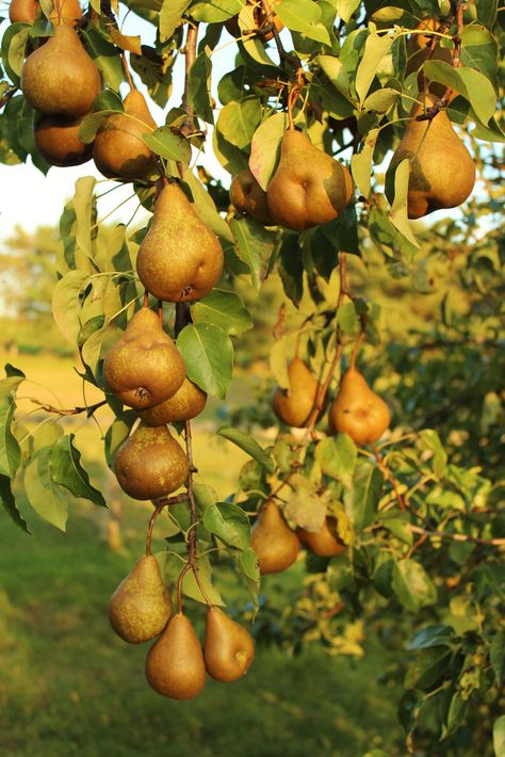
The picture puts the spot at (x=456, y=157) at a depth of 1.09 meters.
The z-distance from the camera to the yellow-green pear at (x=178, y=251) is 1.08 meters.
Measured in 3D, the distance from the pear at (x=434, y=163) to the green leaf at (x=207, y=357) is 0.26 meters.
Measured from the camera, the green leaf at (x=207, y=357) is 1.13 meters away.
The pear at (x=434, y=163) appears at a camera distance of 1.07 meters.
